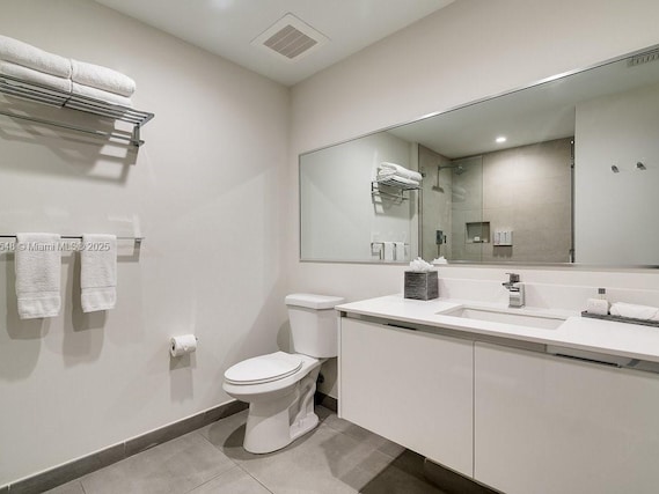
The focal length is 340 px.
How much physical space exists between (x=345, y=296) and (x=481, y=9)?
175 cm

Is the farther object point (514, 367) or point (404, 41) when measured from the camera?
point (404, 41)

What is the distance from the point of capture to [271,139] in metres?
2.57

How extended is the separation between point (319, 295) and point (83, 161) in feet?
5.10

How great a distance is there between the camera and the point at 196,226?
212cm

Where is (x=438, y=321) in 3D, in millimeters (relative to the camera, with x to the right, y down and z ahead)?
(394, 268, 1213)

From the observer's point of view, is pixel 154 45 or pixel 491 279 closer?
pixel 491 279

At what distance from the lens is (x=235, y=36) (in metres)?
2.03

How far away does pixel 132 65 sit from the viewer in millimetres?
1862

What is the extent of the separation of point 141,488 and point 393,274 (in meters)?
1.64

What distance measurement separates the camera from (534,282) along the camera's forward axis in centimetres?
149

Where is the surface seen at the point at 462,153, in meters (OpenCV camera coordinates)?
(0.69, -0.49, 1.74)

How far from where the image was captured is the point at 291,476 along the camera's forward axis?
1.64 meters

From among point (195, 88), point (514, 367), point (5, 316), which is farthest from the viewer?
point (195, 88)

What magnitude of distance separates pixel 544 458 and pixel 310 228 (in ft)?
6.19

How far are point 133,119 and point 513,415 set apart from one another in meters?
2.14

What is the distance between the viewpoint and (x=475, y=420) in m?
1.11

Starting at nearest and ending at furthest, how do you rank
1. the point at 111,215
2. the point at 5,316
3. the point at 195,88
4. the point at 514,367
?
the point at 514,367 → the point at 5,316 → the point at 111,215 → the point at 195,88

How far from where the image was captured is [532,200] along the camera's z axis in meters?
1.51

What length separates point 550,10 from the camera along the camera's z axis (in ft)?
4.76

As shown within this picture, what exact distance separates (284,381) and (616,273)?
158cm

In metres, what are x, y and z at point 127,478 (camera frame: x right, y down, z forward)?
(-0.99, 1.13, 1.66)

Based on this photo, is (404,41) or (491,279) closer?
(491,279)
